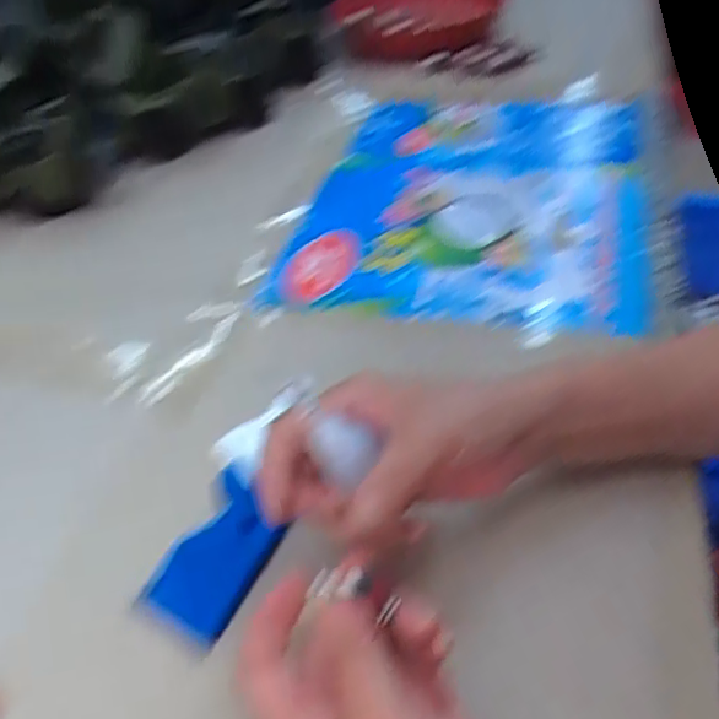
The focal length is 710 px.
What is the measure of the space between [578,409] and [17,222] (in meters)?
0.606

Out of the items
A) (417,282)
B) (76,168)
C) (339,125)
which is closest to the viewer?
(417,282)

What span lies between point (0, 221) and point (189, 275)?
1.056 feet

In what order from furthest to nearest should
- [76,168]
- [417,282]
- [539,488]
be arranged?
[76,168]
[417,282]
[539,488]

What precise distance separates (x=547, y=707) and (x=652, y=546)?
10.4 centimetres

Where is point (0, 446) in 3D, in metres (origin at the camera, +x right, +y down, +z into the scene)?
(-0.224, 0.054, 0.441)

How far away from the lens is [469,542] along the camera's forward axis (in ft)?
1.229

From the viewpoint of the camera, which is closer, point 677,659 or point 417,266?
point 677,659

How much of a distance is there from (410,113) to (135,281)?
417mm

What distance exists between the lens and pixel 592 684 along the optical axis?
1.074ft

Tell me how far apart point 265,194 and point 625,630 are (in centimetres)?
80.2

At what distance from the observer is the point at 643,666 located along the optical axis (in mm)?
330

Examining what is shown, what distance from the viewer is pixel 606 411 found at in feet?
1.187

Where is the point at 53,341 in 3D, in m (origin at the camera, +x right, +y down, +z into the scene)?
(-0.271, -0.016, 0.625)

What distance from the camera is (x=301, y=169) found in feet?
3.367

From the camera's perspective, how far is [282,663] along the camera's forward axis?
27.7 centimetres

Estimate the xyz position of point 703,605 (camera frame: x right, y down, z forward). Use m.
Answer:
(0.169, 0.121, 0.347)

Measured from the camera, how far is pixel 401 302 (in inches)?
21.36

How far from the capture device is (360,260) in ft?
1.933

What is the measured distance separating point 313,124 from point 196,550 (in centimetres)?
74.5

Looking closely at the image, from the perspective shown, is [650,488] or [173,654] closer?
[173,654]

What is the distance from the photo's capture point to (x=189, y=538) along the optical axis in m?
0.386

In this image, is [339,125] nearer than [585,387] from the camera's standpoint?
No
